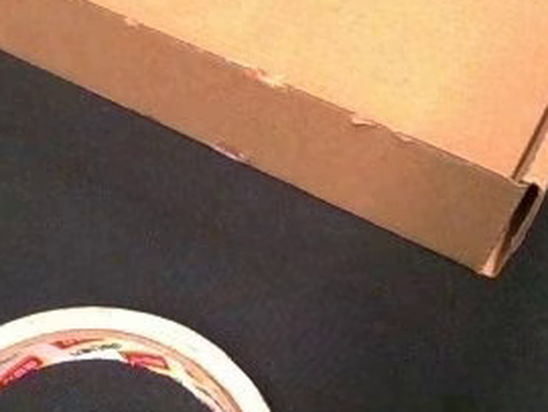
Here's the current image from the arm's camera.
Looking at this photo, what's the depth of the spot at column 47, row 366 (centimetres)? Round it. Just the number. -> 19
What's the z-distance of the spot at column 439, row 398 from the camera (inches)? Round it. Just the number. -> 8
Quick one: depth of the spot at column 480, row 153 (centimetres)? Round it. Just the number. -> 24
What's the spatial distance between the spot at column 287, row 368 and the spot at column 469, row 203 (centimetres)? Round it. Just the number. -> 6
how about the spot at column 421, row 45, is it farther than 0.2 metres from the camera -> yes
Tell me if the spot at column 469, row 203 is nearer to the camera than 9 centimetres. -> no
